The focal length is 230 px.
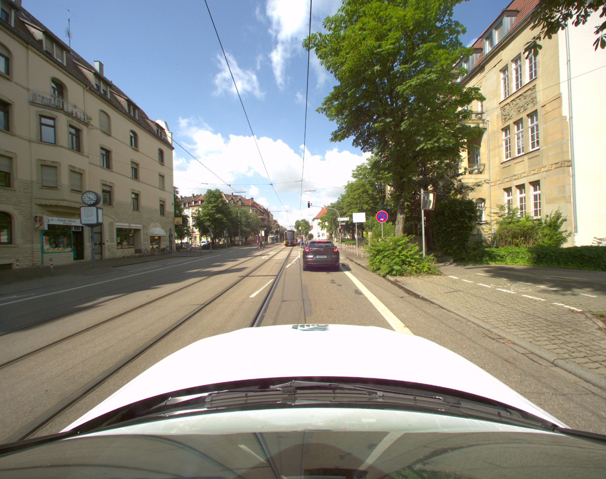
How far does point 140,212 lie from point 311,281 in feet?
87.8

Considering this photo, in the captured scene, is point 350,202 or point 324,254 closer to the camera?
point 324,254

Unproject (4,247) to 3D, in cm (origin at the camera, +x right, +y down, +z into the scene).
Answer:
(-1842, 58, 1379)

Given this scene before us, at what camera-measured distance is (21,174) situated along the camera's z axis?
14.8m

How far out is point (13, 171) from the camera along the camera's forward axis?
47.7 feet

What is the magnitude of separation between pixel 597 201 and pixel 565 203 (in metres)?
1.76

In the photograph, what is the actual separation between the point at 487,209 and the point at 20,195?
104 ft

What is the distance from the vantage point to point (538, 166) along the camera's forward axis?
13.1 m

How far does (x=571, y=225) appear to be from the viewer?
11.9 metres

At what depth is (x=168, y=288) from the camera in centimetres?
752

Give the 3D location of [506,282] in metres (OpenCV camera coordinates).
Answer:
(5.89, 1.29, 6.69)

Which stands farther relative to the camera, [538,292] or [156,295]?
[156,295]

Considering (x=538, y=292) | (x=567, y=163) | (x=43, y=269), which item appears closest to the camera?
(x=538, y=292)

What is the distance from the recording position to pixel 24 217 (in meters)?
15.0

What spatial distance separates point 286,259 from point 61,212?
16967 millimetres

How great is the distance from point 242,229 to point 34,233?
53.0 metres

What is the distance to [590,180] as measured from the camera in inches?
469

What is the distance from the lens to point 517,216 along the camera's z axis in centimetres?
1381

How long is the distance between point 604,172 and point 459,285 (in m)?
13.1

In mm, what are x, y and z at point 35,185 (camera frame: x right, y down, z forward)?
(-18587, -3550, 15517)

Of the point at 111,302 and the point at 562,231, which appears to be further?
the point at 562,231

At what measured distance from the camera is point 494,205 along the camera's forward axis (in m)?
16.1

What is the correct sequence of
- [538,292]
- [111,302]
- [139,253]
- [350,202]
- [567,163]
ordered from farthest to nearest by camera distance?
[350,202] > [139,253] > [567,163] > [111,302] > [538,292]
